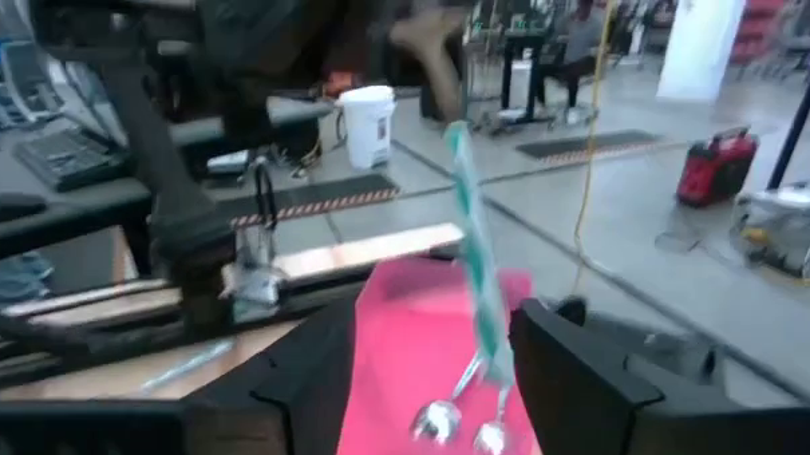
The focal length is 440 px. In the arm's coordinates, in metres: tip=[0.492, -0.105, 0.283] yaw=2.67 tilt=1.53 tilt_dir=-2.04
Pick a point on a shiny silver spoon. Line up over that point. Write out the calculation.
Shiny silver spoon: at (438, 416)
Going straight down, the gripper lands: below the image
Offset right in the image ≈ 0.020 m
Offset up in the image ≈ 0.221 m
Image right, in the arm's axes = (cos(yaw), sin(yaw)) = (cos(2.67), sin(2.67)) = (-0.891, 0.454)
Image up, in the arm's axes = (-sin(yaw), cos(yaw)) = (-0.454, -0.891)
Move = offset right × image right + offset up × image up = 0.020 × (-0.891, 0.454) + 0.221 × (-0.454, -0.891) = (-0.118, -0.188) m
Target = tip + move = (0.492, -0.105) + (-0.118, -0.188) = (0.374, -0.293) m
Length of the move = √((-0.118)² + (-0.188)²) = 0.222 m
Already lined up (within 0.02 m)? 0.222 ≥ 0.02, so no
